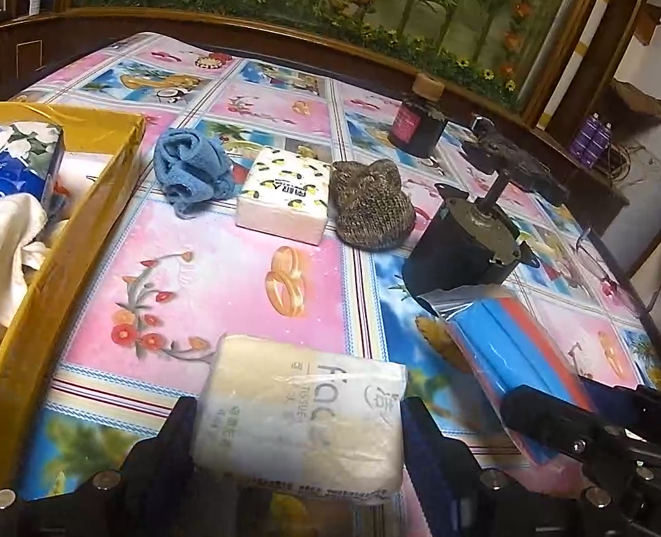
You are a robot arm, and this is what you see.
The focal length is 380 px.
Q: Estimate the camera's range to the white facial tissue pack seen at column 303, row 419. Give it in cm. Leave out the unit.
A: 10.6
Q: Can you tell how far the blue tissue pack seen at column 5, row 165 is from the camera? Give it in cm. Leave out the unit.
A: 12.5
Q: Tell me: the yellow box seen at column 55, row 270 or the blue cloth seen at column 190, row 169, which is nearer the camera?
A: yellow box
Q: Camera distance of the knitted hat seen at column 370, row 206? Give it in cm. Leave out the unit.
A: 22.5
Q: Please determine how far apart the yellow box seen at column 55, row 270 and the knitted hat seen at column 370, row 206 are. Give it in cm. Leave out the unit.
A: 17.1
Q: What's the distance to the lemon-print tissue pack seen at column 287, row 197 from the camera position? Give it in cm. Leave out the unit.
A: 22.2
